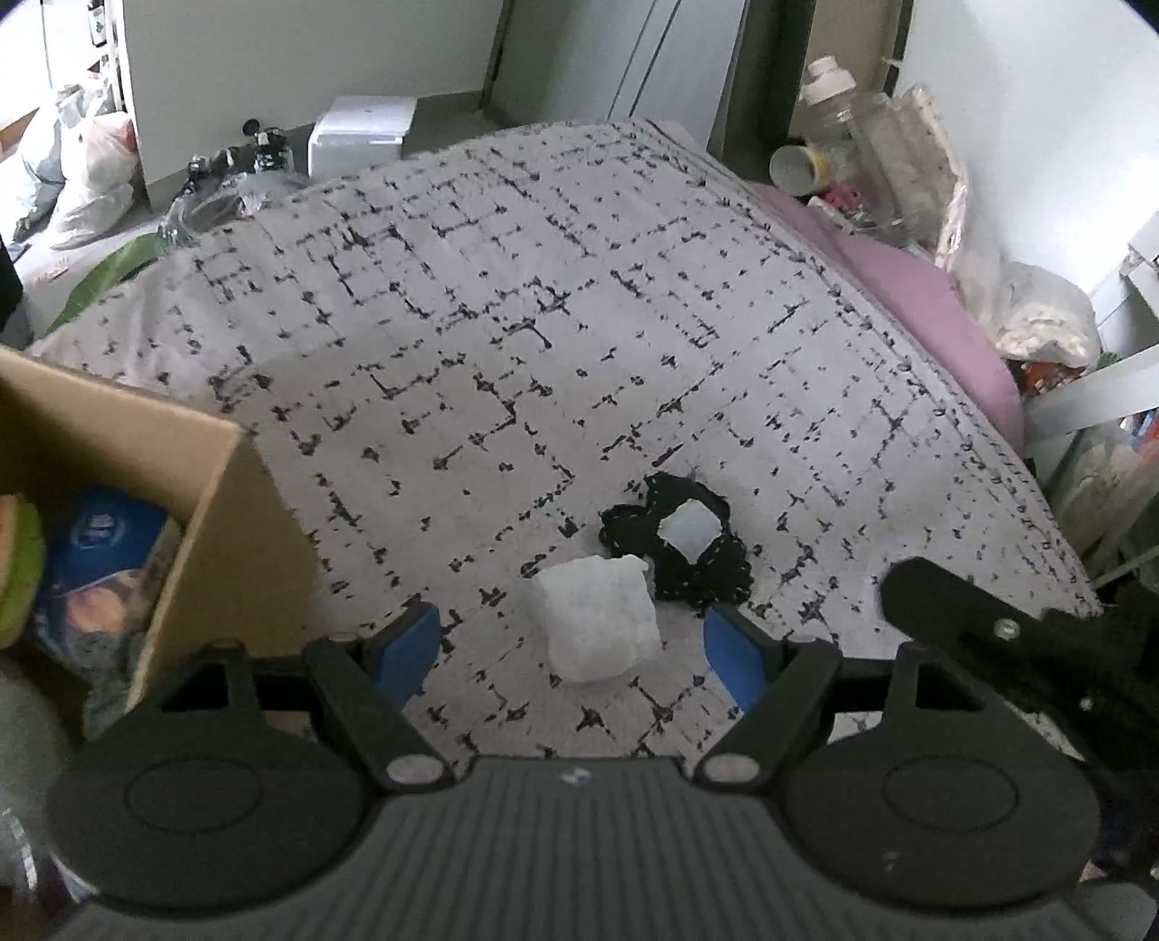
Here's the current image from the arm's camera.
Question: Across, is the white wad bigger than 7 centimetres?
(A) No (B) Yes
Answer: A

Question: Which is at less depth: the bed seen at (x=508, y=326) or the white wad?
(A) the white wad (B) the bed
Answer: A

